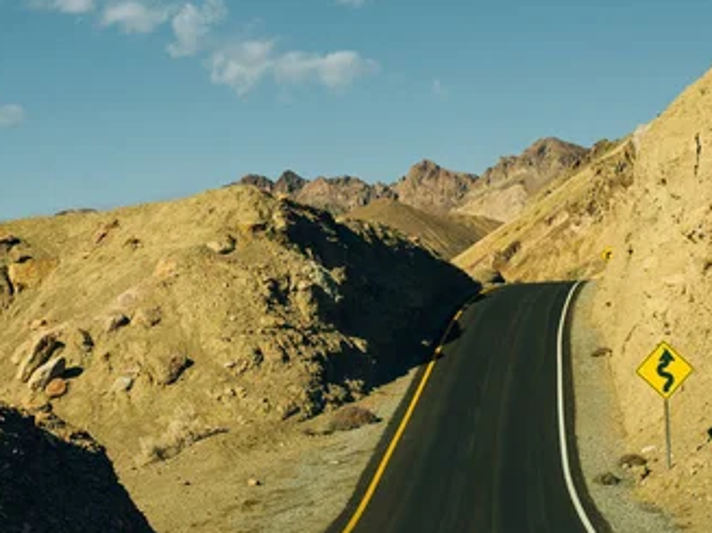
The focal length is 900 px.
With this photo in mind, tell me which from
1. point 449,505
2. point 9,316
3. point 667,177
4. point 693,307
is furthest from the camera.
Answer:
point 9,316

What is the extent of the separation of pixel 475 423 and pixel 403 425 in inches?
118

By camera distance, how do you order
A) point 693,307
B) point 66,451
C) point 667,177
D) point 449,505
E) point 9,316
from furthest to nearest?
point 9,316
point 667,177
point 693,307
point 449,505
point 66,451

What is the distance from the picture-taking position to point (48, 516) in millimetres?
14449

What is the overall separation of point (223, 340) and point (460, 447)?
14948mm

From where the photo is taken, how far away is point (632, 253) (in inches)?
1647

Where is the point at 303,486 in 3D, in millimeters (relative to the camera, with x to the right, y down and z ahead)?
(-1690, 7232, 29920)

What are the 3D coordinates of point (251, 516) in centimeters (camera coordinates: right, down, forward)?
(-303, 732, 2672)

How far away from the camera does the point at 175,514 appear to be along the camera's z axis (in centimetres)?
2810

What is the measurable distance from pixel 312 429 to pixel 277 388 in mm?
3762

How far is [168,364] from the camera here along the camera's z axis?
1636 inches

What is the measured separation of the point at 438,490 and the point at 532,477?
9.53ft

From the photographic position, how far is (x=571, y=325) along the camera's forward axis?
4800 cm

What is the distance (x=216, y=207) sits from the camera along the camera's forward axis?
52.8m

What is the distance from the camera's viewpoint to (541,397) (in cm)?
3673

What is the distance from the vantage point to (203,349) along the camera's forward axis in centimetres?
4245

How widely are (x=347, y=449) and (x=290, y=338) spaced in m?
10.5

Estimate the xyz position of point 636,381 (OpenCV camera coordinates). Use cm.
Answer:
(1062, 437, 3355)

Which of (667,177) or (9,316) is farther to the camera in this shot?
(9,316)

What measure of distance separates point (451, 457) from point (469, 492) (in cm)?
409

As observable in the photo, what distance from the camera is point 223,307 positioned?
44115 millimetres

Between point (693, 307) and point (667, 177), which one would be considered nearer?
point (693, 307)

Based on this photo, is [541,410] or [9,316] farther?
[9,316]
